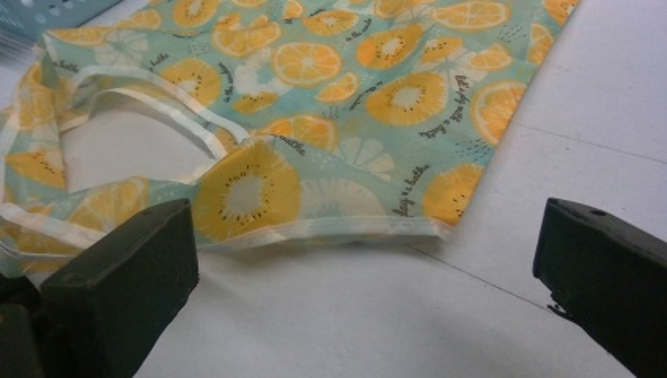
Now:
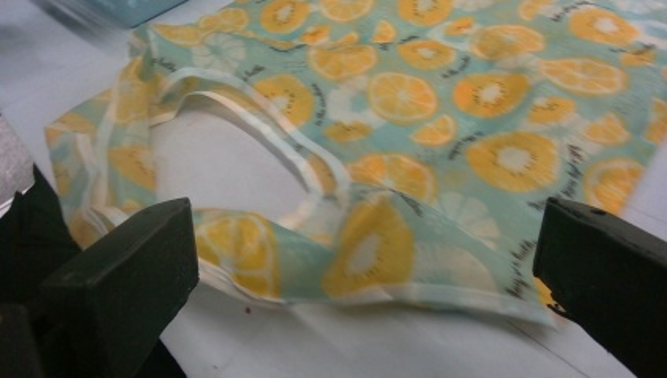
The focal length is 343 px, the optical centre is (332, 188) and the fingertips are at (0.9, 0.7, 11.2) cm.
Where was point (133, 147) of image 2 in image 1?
[40, 151]
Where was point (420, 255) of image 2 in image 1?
[307, 192]
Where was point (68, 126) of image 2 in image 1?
out of view
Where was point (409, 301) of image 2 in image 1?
[304, 239]
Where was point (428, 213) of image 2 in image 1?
[313, 152]
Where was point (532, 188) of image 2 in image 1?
[423, 119]
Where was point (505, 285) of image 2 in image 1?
[393, 207]
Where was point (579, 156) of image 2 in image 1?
[466, 84]
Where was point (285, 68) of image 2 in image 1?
[189, 52]
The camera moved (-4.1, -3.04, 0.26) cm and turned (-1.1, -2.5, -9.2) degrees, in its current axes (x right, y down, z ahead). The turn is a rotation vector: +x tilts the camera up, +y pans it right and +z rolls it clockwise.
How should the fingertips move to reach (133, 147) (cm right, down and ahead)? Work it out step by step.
In image 1: (40, 151)
Lens distortion: small
Corrected for the turn = (40, 151) rotated by (1.1, 2.5, 9.2) degrees = (74, 102)
Shift in x = 74 - 133 = -59 px
Pixels from centre = 74 - 332 = -258 px
Depth = (focal length * move right - pixels from centre * move ahead) / shift = (343 * (-4.1) - (-258) * 0.26) / (-59) = (-1406.3 - (-67.08)) / (-59) = -1339.22 / (-59) = 22.7 cm
Right of the camera = (x - centre x) * depth / focal length = (133 - 332) * 22.7 / 343 = -13.2 cm
Down from the camera = (y - centre y) * depth / focal length = (147 - 188) * 22.7 / 343 = -2.7 cm
Offset = (right, down, depth) - fingertips = (-13.2, -2.7, 22.7) - (0.9, 0.7, 11.2) = (-14.1, -3.4, 11.5) cm
If I closed now, would that point be between the fingertips? no
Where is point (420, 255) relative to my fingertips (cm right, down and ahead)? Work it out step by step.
In image 1: (307, 192)
Lens distortion: small
Corrected for the turn = (307, 192) rotated by (1.1, 2.5, 9.2) degrees = (322, 183)
Shift in x = 322 - 420 = -98 px
Pixels from centre = 322 - 332 = -10 px
Depth = (focal length * move right - pixels from centre * move ahead) / shift = (343 * (-4.1) - (-10) * 0.26) / (-98) = (-1406.3 - (-2.6)) / (-98) = -1403.7 / (-98) = 14.3 cm
Right of the camera = (x - centre x) * depth / focal length = (420 - 332) * 14.3 / 343 = 3.7 cm
Down from the camera = (y - centre y) * depth / focal length = (255 - 188) * 14.3 / 343 = 2.8 cm
Offset = (right, down, depth) - fingertips = (3.7, 2.8, 14.3) - (0.9, 0.7, 11.2) = (2.8, 2.1, 3.1) cm
If I closed now, would that point be between the fingertips? no
